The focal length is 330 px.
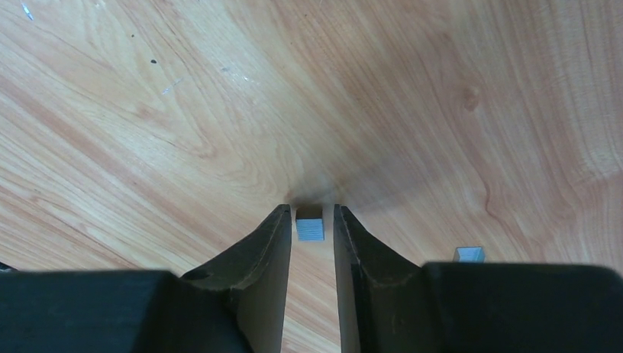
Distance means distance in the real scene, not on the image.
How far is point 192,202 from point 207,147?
3.5 centimetres

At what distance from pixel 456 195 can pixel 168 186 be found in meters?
0.130

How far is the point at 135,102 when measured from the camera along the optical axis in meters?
0.121

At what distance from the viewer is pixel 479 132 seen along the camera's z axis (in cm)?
12.3

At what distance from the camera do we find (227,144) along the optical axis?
13.2cm

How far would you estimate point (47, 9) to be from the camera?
0.101 metres

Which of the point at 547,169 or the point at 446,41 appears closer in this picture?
the point at 446,41

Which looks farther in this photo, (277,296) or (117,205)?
(117,205)

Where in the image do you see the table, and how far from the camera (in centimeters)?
(450, 105), 11.7 centimeters

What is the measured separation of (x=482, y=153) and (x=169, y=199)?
139mm

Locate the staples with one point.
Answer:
(310, 226)

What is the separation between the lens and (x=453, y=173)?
13.7 cm

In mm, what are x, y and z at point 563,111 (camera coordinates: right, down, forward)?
(91, -23, 116)

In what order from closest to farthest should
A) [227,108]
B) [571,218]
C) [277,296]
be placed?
[277,296] → [227,108] → [571,218]

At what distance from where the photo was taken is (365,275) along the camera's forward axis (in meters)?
0.069

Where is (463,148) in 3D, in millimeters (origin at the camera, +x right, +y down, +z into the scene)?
(60, -11, 129)

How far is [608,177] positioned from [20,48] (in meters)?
0.228

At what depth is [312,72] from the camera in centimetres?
11.1

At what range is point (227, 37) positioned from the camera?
10.4 centimetres
